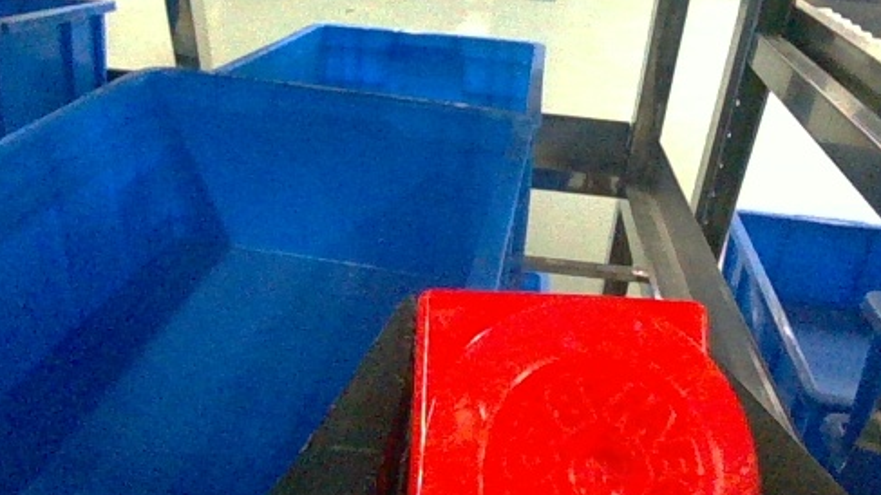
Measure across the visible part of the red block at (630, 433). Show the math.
Physical span ≈ 3.1 cm
Opposite edges: (411, 433), (749, 433)
Span in pixels = 749 - 411 = 338 px
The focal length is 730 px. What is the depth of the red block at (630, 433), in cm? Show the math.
Depth = focal length · physical span / span in pixels = 730 · 3.1 / 338 = 6.7 cm
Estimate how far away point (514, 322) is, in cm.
7.5
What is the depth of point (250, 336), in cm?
54.6
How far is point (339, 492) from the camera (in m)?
0.06
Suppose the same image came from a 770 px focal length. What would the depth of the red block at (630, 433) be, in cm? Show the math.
Depth = focal length · physical span / span in pixels = 770 · 3.1 / 338 = 7.1 cm
